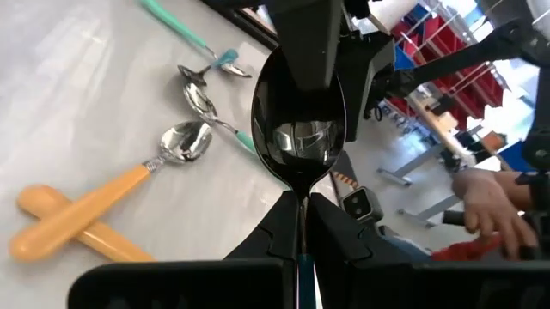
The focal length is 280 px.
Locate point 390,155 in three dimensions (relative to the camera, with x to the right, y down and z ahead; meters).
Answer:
(1.552, -0.020, 3.827)

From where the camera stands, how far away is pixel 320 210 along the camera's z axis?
0.087m

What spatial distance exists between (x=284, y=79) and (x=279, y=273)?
9.7 centimetres

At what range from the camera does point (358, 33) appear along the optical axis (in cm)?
18.0

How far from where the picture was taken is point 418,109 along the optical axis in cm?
304.8

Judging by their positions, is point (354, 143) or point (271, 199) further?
point (354, 143)

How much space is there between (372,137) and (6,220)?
12.948 feet

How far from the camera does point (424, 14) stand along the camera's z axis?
3.657 metres

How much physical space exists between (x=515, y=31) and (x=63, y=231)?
2.542 ft

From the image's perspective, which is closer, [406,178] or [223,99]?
[223,99]

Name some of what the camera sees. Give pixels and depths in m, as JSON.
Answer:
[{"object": "black-bowled spoon", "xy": [298, 129], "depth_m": 0.120}]

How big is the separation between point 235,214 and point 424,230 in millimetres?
3249

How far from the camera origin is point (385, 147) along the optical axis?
3.903 metres

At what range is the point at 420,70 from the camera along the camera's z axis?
0.694 m

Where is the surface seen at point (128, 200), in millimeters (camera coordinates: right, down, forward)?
(-114, 33, 212)

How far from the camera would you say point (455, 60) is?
0.632 m

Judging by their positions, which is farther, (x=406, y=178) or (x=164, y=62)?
(x=406, y=178)

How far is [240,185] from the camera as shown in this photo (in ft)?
0.995
